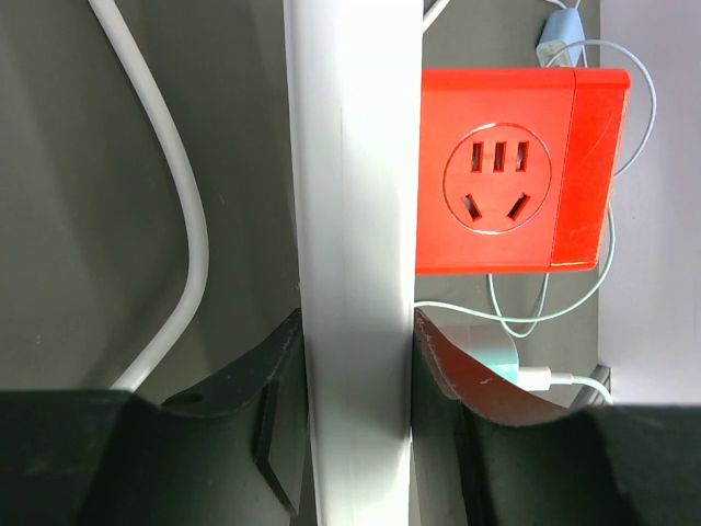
Depth estimate for the surface at (x=552, y=197), please. Measure in centimeters.
approximately 12.2 centimeters
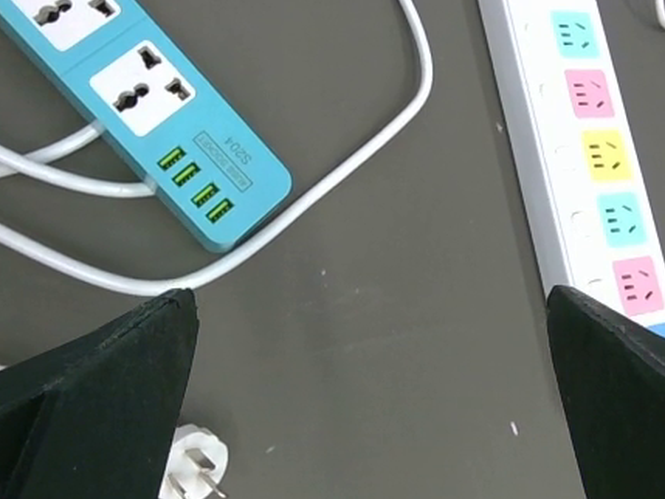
Depth estimate for the surface at (x=606, y=143), please. Measure in centimeters.
approximately 37.2 centimeters
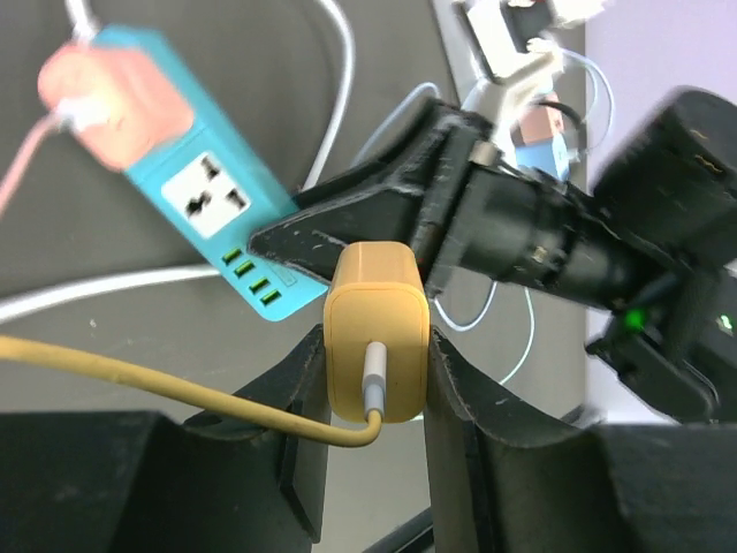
Depth estimate for the surface at (x=61, y=247), please. Measure in centimeters.
approximately 22.5 centimeters
